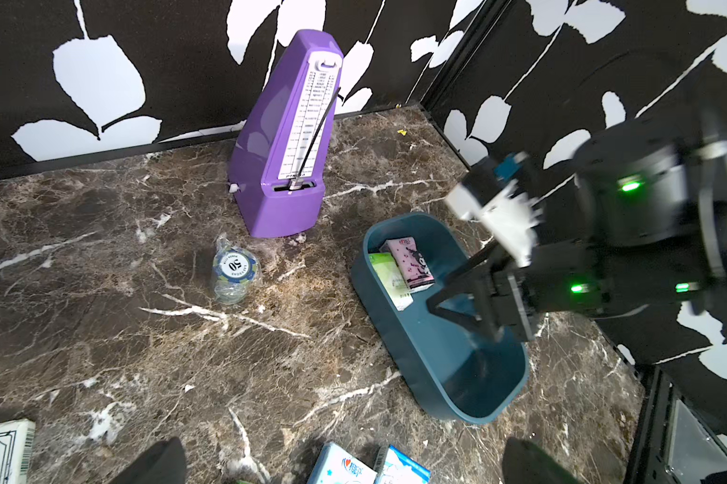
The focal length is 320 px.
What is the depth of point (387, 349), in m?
0.401
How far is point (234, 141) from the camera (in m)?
0.451
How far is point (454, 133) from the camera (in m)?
0.774
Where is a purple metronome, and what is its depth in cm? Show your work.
Position in the image: (277, 162)
Endpoints: (243, 128), (329, 139)
Apparent size = sqrt((329 - 243)^2 + (139 - 128)^2) = 87 px
Physical size: about 10.0 cm
Depth = focal length * physical size / apparent size = 320 * 10.0 / 87 = 36.8 cm
